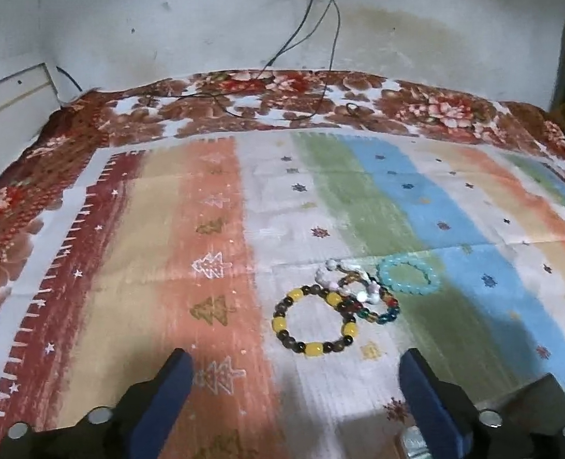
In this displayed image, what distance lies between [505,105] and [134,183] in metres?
1.291

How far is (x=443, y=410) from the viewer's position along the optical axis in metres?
0.067

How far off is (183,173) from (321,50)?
0.752 metres

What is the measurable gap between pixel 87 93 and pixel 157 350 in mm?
1013

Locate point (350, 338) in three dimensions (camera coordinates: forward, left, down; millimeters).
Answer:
(258, -59, 93)

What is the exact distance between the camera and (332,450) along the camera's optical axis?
17.7 centimetres

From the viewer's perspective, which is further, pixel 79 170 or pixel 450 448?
pixel 79 170

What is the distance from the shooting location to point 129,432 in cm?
6.1

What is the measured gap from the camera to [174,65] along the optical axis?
0.945 metres

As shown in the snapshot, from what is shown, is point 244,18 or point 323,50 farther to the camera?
point 323,50

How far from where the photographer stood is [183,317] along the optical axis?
276 mm

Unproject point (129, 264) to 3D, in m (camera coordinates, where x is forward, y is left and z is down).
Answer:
(0.334, 0.177, 0.036)

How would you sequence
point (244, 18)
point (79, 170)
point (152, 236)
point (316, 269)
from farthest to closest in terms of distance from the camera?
point (244, 18) → point (79, 170) → point (152, 236) → point (316, 269)

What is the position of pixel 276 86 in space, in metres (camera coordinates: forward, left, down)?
(0.942, 0.023, -0.457)

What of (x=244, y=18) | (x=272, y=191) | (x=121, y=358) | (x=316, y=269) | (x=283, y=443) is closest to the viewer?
(x=283, y=443)

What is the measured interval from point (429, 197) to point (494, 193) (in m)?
0.180

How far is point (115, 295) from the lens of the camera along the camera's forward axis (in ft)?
0.968

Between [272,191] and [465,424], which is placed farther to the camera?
[272,191]

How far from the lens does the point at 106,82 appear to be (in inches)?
36.64

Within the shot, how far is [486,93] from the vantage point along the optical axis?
3.456 feet

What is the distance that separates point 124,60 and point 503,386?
1.262 meters

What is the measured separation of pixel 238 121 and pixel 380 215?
1.496ft

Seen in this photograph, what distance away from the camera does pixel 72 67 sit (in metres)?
0.860
